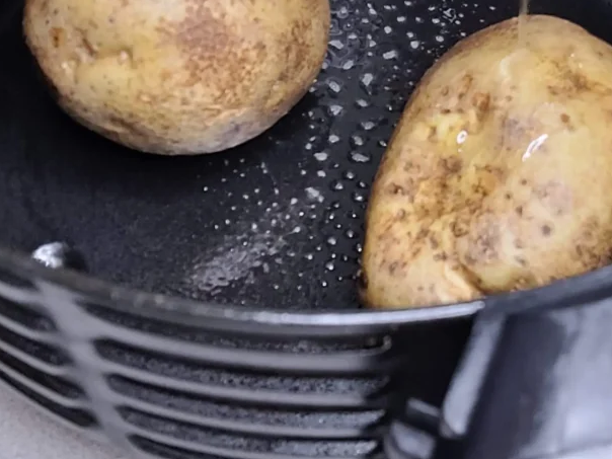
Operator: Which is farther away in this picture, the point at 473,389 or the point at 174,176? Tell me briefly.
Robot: the point at 174,176
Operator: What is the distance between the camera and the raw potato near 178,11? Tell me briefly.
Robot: Around 40.8 centimeters.
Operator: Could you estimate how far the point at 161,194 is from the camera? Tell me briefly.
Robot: 44.4 centimeters from the camera.
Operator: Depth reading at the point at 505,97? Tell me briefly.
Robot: Close to 39.4 centimeters.
